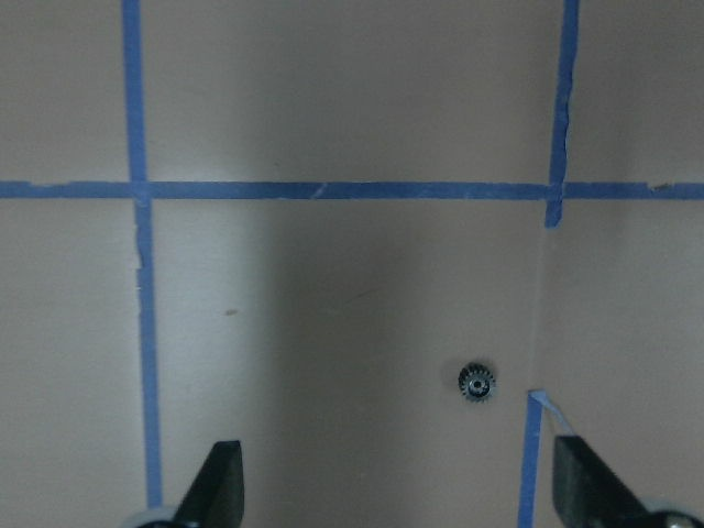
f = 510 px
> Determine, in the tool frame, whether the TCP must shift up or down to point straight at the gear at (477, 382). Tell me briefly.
It's down.
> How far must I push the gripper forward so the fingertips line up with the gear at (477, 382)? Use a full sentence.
Only counting the approach direction, the gear at (477, 382) is forward of the fingertip plane by 151 millimeters.
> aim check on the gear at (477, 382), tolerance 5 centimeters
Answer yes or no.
No
